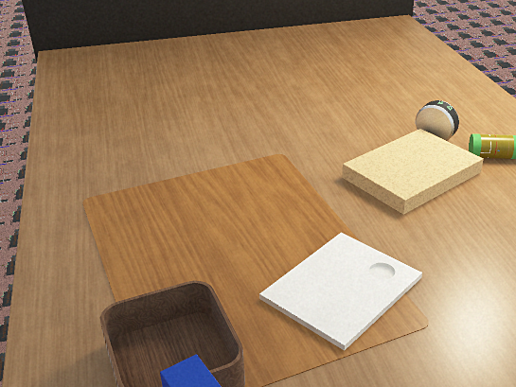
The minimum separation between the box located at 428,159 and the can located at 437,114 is 0.6 centimetres.
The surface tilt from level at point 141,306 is 90 deg.
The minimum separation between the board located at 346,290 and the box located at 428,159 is 12.4 centimetres.
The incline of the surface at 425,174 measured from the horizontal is 0 deg.
